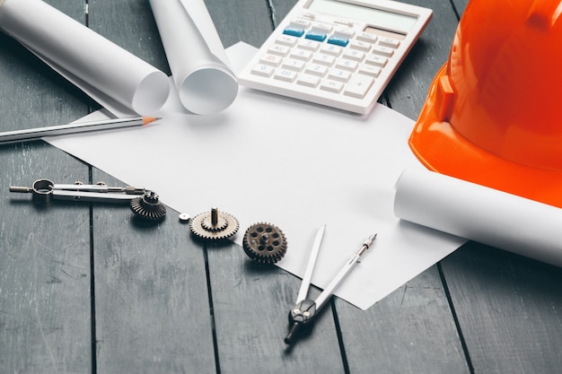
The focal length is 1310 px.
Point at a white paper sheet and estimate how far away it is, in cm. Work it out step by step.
Pixel: (285, 179)
Opposite edges: (88, 118), (461, 240)
Apparent size = sqrt((461 - 88)^2 + (240 - 118)^2) = 392 px
Actual size: about 28.4 cm
Depth = focal length * actual size / apparent size = 1310 * 28.4 / 392 = 94.9 cm
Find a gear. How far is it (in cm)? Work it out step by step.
Pixel: (214, 225)
Opposite edges: (189, 225), (239, 225)
Apparent size = 239 - 189 = 50 px
Actual size: about 3.3 cm
Depth = focal length * actual size / apparent size = 1310 * 3.3 / 50 = 86.5 cm
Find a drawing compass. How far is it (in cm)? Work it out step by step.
Pixel: (313, 306)
Opposite edges: (285, 342), (373, 234)
Apparent size = sqrt((373 - 285)^2 + (342 - 234)^2) = 139 px
Actual size: about 8.8 cm
Depth = focal length * actual size / apparent size = 1310 * 8.8 / 139 = 82.9 cm
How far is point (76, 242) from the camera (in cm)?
87.9
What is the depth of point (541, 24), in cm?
86.1
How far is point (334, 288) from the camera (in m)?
0.848
